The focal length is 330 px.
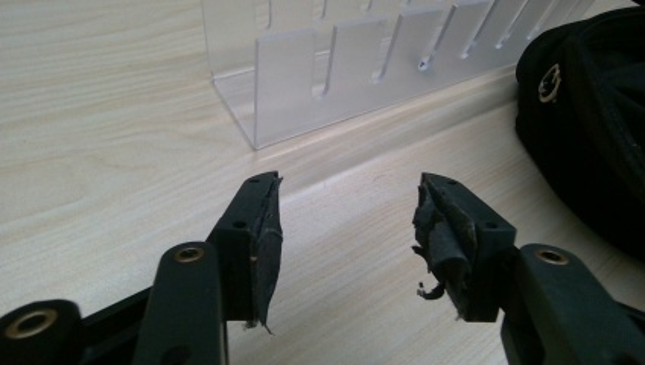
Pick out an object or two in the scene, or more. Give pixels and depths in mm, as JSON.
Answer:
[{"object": "rack", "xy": [305, 84], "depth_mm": 161}, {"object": "cap", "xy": [594, 120], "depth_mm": 169}]

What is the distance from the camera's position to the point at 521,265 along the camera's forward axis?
0.223 ft

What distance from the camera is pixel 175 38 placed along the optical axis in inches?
9.08

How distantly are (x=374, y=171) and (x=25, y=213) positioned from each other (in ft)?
0.556

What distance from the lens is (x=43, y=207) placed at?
147 mm

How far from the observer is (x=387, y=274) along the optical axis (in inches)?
6.15

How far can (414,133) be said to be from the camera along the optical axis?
0.216 metres

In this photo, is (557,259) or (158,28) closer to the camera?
(557,259)

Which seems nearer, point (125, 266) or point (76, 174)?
point (125, 266)

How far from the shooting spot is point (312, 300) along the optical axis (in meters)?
0.144

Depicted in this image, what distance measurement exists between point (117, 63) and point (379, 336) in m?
0.220

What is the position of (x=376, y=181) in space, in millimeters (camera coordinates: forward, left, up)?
(187, -30, 1)

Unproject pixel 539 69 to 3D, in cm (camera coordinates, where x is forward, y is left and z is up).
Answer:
(21.6, -14.3, 7.5)

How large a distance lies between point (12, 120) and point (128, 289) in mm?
117

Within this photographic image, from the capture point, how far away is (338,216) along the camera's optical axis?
6.69 inches

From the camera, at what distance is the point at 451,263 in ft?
0.266

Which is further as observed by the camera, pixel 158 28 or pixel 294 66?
pixel 158 28

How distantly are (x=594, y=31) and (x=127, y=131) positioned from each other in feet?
0.945
